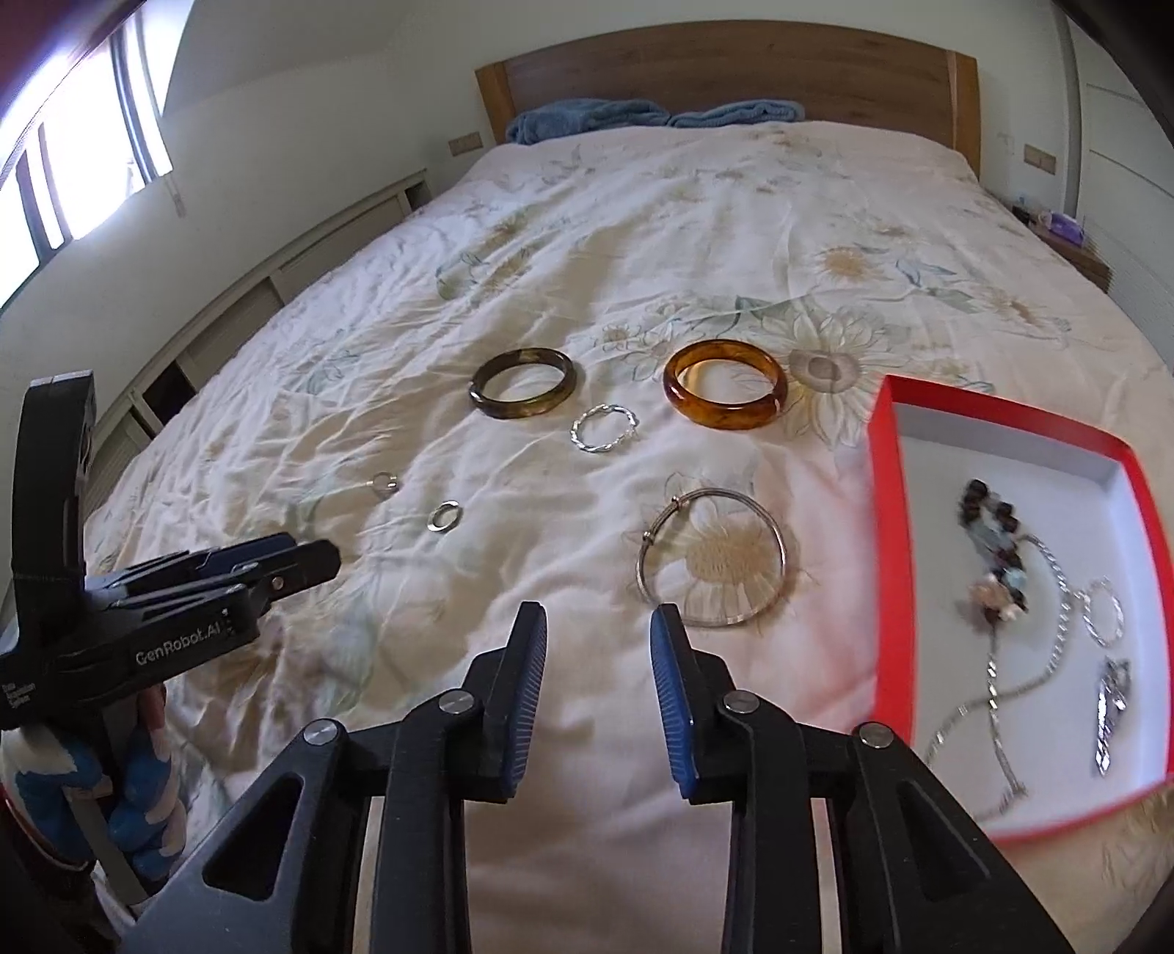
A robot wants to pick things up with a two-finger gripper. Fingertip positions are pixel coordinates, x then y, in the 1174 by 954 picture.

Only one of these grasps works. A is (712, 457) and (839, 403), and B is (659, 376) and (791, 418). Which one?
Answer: B

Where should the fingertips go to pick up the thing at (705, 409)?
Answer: [[668, 426], [792, 375]]

